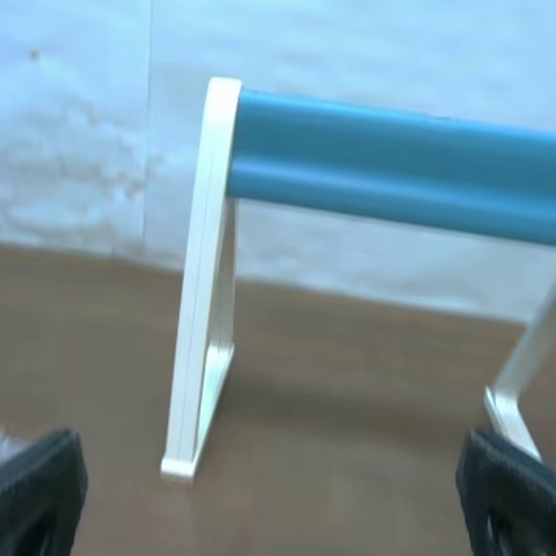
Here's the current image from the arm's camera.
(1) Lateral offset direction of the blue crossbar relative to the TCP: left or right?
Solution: right
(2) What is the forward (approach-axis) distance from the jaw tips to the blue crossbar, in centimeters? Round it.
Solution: about 25 centimeters
